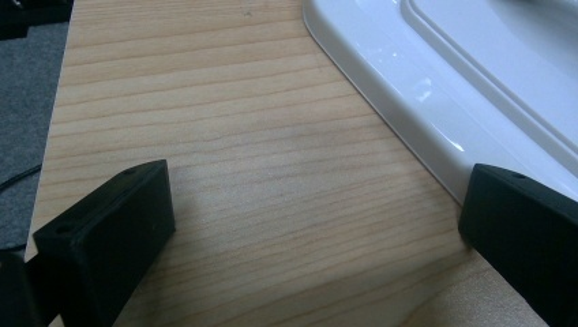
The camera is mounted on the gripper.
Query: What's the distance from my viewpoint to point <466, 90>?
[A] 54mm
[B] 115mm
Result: B
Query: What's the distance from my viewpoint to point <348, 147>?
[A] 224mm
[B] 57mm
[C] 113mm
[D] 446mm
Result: C
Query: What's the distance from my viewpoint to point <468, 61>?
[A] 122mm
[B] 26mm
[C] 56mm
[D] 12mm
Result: A
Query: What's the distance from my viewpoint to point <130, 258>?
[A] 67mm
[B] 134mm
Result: A
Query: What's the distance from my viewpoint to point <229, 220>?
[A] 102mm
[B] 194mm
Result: A
